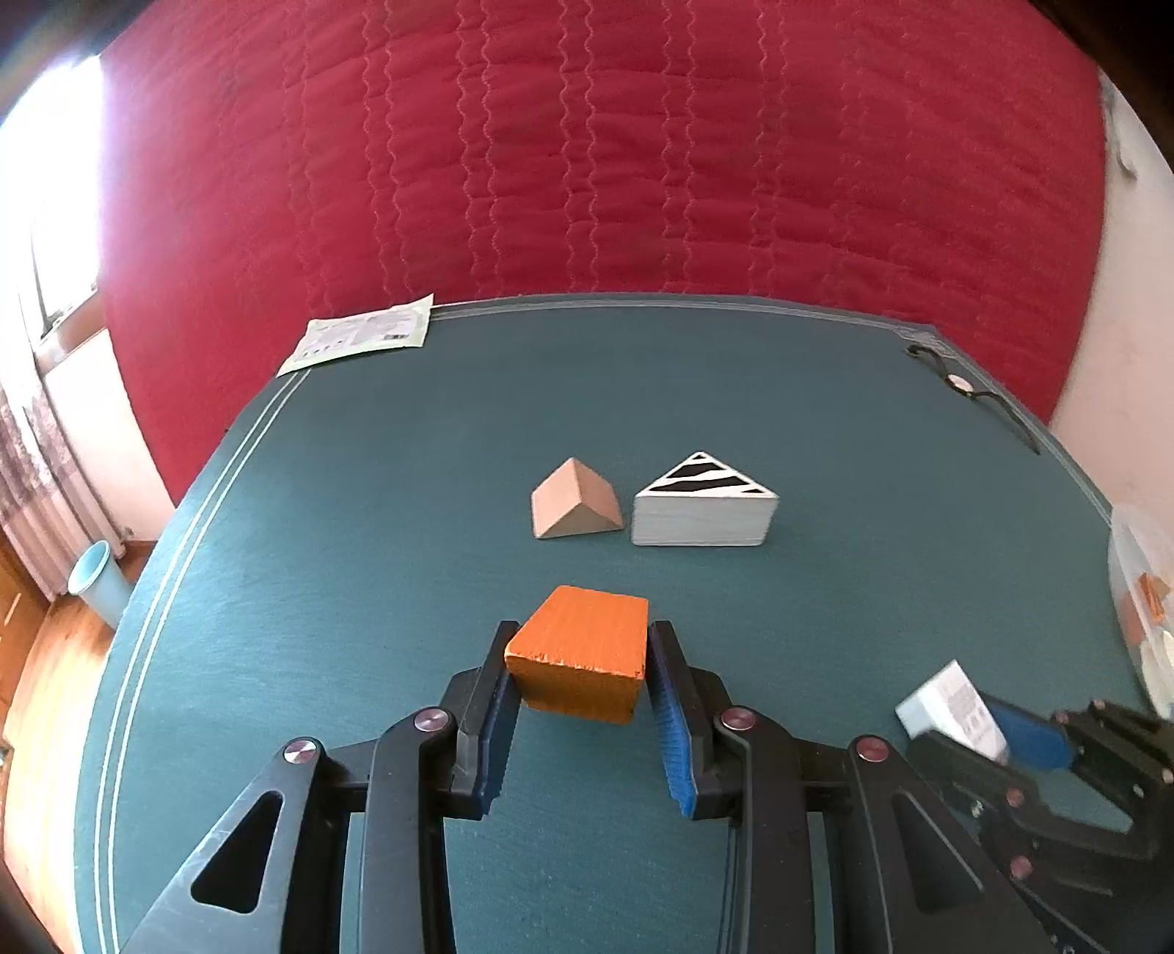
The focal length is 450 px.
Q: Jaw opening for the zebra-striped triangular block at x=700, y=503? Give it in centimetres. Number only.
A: 4.0
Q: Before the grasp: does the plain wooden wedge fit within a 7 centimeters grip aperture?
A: yes
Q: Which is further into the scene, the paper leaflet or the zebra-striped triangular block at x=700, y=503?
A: paper leaflet
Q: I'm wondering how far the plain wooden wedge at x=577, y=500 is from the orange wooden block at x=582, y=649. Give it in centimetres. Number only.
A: 9.6
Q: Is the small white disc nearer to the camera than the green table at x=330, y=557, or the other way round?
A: green table
